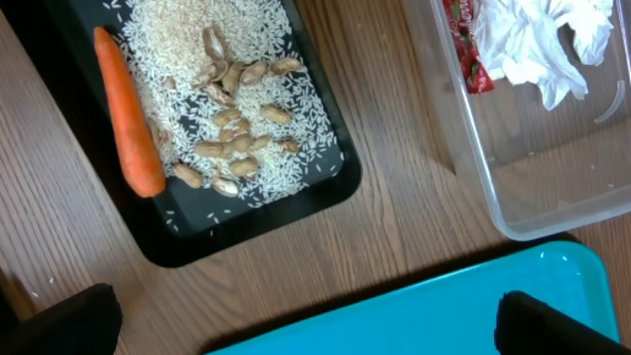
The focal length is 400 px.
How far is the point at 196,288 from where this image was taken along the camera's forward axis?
0.368m

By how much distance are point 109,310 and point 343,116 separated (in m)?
0.260

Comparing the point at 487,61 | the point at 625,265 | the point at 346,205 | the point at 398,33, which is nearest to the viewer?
the point at 487,61

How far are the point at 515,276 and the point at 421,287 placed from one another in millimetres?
90

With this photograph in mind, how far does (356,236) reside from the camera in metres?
0.361

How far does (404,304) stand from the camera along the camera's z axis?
14.95 inches

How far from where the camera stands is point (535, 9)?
0.908 feet

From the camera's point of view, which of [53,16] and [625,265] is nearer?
[53,16]

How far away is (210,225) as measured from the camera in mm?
351

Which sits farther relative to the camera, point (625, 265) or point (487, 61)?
point (625, 265)

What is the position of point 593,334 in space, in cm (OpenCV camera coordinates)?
(5.0, 2.8, 7.2)

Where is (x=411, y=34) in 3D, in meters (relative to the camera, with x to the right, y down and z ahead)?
(0.077, -0.114, 0.315)

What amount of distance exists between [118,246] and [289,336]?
0.587 feet

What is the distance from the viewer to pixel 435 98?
0.328 meters

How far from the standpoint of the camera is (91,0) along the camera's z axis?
292 mm

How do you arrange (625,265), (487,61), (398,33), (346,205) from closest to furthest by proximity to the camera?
(487,61), (398,33), (346,205), (625,265)

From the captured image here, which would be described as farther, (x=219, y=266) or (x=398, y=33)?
(x=219, y=266)

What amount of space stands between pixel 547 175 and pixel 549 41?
0.404 ft

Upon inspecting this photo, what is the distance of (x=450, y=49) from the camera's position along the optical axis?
228mm

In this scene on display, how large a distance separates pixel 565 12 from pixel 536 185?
5.70 inches

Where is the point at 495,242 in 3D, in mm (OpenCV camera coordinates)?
(166, 60, 369)

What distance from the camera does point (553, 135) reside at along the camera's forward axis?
34.3cm

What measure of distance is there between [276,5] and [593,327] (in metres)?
0.421
